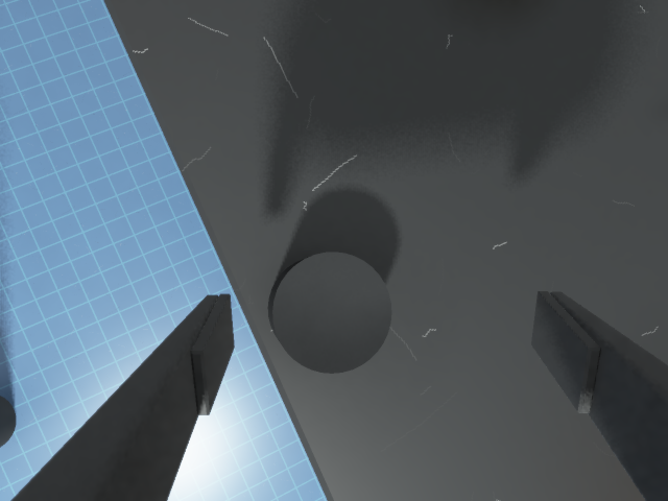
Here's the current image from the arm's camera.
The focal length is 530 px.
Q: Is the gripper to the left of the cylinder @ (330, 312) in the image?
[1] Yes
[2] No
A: [2]
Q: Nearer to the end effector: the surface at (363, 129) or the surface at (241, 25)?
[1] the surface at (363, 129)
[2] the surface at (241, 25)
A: [1]
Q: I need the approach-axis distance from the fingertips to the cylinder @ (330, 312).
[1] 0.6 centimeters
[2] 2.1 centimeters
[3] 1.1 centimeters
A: [2]
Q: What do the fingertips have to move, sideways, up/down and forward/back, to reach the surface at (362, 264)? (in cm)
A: Left by 0.4 centimeters / up by 0.3 centimeters / forward by 2.8 centimeters.
